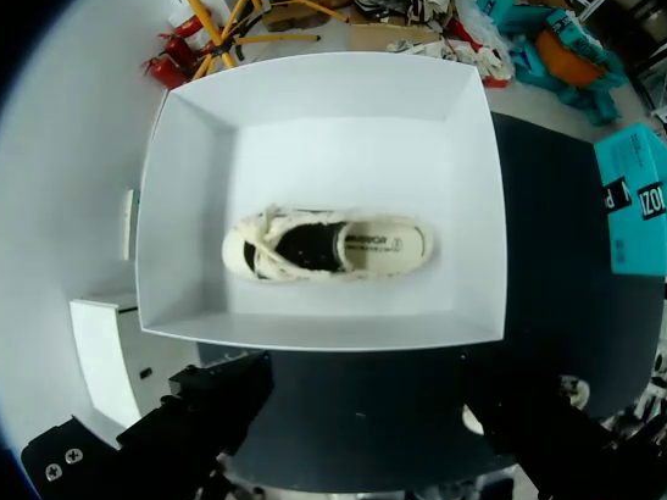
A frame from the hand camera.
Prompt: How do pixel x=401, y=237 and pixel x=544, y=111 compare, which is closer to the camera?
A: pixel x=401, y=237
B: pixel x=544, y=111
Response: A

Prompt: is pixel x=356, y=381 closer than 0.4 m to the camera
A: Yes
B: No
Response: A

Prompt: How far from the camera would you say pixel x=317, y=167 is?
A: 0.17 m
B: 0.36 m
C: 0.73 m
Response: B

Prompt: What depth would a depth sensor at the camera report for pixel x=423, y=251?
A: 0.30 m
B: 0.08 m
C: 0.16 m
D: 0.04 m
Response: A

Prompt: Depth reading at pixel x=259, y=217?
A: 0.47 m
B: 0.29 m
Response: B

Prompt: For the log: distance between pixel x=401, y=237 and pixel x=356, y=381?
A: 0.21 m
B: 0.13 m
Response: A

